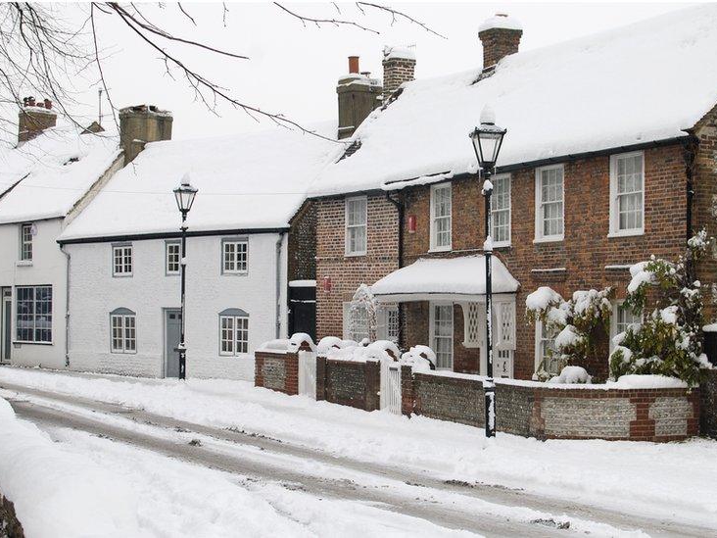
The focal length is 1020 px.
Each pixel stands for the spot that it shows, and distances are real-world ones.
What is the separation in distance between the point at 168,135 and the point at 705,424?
30.8 metres

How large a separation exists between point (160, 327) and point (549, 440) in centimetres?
2119

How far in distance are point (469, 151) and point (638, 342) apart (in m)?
7.84

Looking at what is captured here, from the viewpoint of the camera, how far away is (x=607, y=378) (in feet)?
66.4

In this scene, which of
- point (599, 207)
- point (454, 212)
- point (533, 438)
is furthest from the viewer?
point (454, 212)

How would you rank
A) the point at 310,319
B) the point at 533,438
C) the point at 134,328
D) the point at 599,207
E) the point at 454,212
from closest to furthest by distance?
the point at 533,438
the point at 599,207
the point at 454,212
the point at 310,319
the point at 134,328

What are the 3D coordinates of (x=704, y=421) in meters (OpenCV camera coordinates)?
(6.22, 2.74, 18.23)

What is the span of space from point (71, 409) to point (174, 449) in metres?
6.90

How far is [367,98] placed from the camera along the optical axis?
34.5m

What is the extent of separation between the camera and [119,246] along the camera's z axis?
37518 mm

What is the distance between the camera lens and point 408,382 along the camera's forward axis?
2145 cm

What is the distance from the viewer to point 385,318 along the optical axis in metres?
27.8

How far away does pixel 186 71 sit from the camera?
25.7 feet

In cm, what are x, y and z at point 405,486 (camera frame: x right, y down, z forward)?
(62, 291, 1365)

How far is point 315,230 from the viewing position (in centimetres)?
3291

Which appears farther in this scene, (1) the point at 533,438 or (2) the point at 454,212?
(2) the point at 454,212

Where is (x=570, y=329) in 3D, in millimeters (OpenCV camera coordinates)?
(4245, 1216, 20375)

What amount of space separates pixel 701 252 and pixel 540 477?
6.83 m

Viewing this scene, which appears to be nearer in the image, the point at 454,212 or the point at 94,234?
the point at 454,212

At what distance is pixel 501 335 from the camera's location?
76.1 ft

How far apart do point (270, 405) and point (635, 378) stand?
9360 mm

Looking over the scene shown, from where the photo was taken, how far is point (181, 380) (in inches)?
1078

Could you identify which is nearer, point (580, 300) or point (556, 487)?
point (556, 487)
